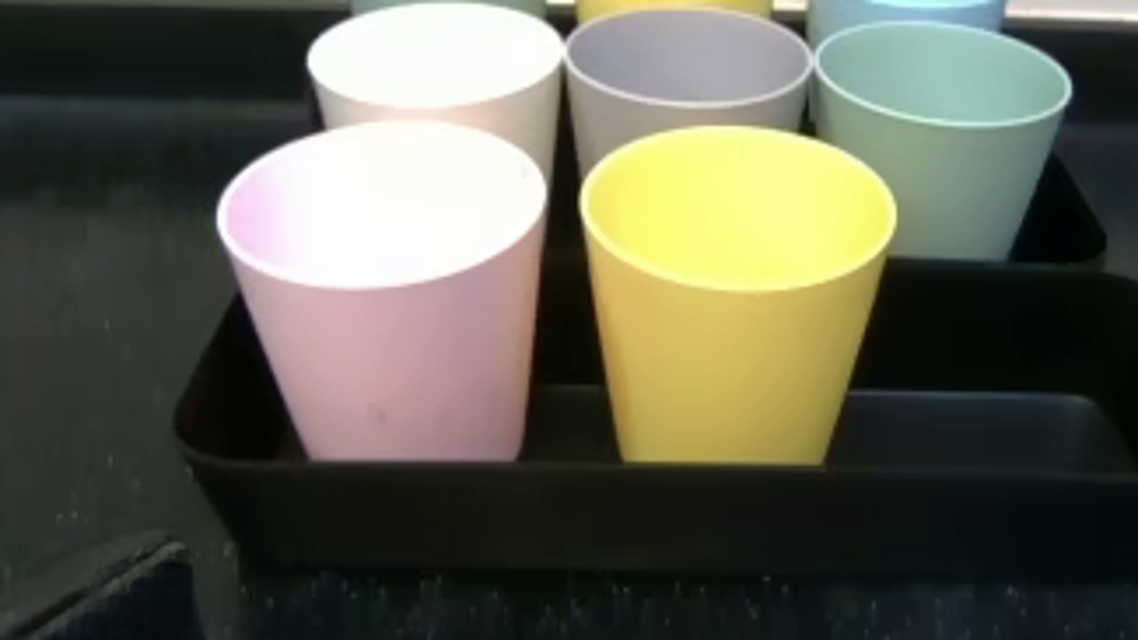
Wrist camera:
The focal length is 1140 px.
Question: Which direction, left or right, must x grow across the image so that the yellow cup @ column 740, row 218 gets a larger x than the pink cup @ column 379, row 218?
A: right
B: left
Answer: A

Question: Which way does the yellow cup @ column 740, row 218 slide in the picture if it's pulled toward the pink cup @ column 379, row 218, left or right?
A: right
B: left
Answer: B

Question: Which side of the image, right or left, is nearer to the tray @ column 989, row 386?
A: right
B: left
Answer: A

